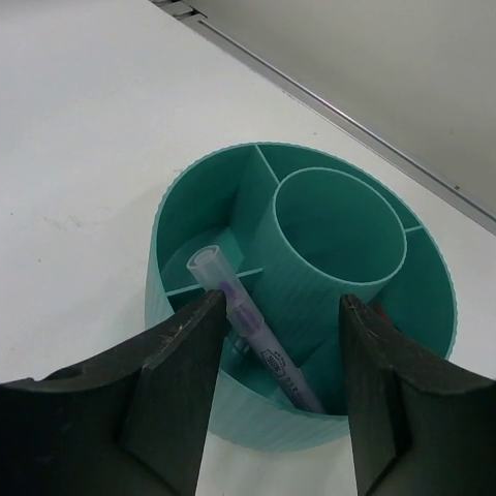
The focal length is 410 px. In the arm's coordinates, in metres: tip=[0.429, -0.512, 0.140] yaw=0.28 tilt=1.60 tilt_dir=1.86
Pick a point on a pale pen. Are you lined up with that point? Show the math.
Pale pen: pixel (246, 322)
Spot straight below the gripper: (264, 325)
Gap right in the picture ≈ -0.008 m
Gap up in the picture ≈ -0.003 m
Picture right, in the arm's axes = (cos(yaw), sin(yaw)) = (cos(0.28), sin(0.28)) = (0.961, 0.276)
Picture up, in the arm's axes = (-sin(yaw), cos(yaw)) = (-0.276, 0.961)
Move = gap right × picture right + gap up × picture up = -0.008 × (0.961, 0.276) + (-0.003) × (-0.276, 0.961) = (-0.007, -0.005) m
New position = tip + move = (0.429, -0.512) + (-0.007, -0.005) = (0.422, -0.517) m
Distance to move = √((-0.007)² + (-0.005)²) = 0.009 m
Lined up (within 0.02 m)? 0.009 < 0.02, so yes
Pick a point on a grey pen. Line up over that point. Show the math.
Grey pen: pixel (257, 342)
Spot straight below the gripper: (264, 325)
Gap right in the picture ≈ -0.001 m
Gap up in the picture ≈ -0.006 m
Picture right, in the arm's axes = (cos(yaw), sin(yaw)) = (cos(0.28), sin(0.28)) = (0.961, 0.276)
Picture up, in the arm's axes = (-sin(yaw), cos(yaw)) = (-0.276, 0.961)
Move = gap right × picture right + gap up × picture up = -0.001 × (0.961, 0.276) + (-0.006) × (-0.276, 0.961) = (0.001, -0.006) m
New position = tip + move = (0.429, -0.512) + (0.001, -0.006) = (0.430, -0.518) m
Distance to move = √(0.001² + (-0.006)²) = 0.006 m
Lined up to begin with (within 0.02 m)? 0.006 < 0.02, so yes
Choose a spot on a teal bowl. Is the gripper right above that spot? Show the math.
Teal bowl: pixel (423, 310)
Spot straight below the gripper: (264, 325)
Gap right in the picture ≈ 0.091 m
Gap up in the picture ≈ 0.033 m
Picture right, in the arm's axes = (cos(yaw), sin(yaw)) = (cos(0.28), sin(0.28)) = (0.961, 0.276)
Picture up, in the arm's axes = (-sin(yaw), cos(yaw)) = (-0.276, 0.961)
Move = gap right × picture right + gap up × picture up = 0.091 × (0.961, 0.276) + 0.033 × (-0.276, 0.961) = (0.078, 0.057) m
New position = tip + move = (0.429, -0.512) + (0.078, 0.057) = (0.507, -0.455) m
Distance to move = √(0.078² + 0.057²) = 0.097 m
Lined up (within 0.02 m)? 0.097 ≥ 0.02, so no
